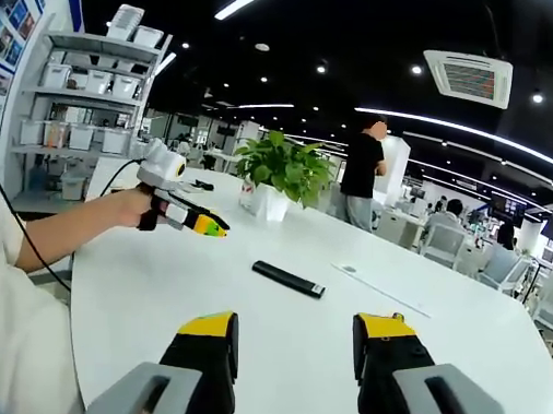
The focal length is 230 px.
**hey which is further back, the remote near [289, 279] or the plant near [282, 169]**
The plant

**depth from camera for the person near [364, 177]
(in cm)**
211.9 centimetres

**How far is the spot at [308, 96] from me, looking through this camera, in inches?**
186.2 inches

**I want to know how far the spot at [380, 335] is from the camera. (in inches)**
3.1 inches

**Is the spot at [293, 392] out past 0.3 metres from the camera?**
No

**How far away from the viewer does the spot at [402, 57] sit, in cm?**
221.8 centimetres

